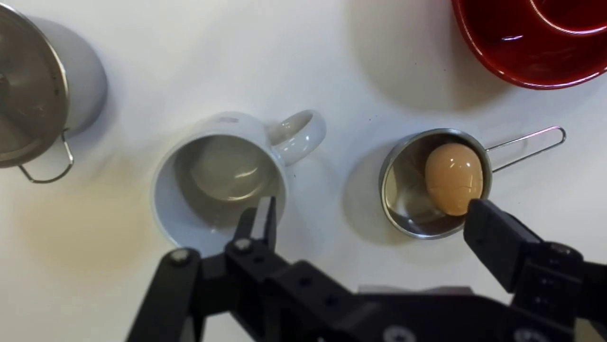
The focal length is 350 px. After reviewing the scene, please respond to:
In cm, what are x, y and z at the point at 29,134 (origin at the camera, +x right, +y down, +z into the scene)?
(-17.1, -2.4, 21.6)

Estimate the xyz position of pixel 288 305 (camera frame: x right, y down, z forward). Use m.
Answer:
(-0.004, 0.034, 0.090)

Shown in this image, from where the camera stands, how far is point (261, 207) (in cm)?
14.2

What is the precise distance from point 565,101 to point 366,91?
7.14 inches

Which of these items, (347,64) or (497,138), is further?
(497,138)

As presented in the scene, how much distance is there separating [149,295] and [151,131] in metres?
0.223

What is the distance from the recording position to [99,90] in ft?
0.866

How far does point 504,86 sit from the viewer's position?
11.85 inches

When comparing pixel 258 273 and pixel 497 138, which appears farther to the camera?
pixel 497 138

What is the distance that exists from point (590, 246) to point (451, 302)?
36.0 centimetres

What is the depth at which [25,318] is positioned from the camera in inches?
12.59

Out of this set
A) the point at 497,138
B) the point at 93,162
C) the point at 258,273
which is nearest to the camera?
the point at 258,273

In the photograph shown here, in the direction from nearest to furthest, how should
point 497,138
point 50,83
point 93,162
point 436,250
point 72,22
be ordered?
point 50,83 → point 72,22 → point 93,162 → point 497,138 → point 436,250

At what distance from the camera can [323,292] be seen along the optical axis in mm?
87

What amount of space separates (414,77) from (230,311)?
24.6cm

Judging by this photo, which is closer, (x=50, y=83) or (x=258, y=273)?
(x=258, y=273)

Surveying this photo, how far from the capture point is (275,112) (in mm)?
290

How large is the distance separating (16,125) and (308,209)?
0.709ft

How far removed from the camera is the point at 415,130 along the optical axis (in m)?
0.304

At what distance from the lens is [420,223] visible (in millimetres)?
311

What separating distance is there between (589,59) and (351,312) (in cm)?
28.8

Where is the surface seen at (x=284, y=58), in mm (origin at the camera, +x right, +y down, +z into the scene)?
(-16, -92, 280)

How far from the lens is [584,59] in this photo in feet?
0.843
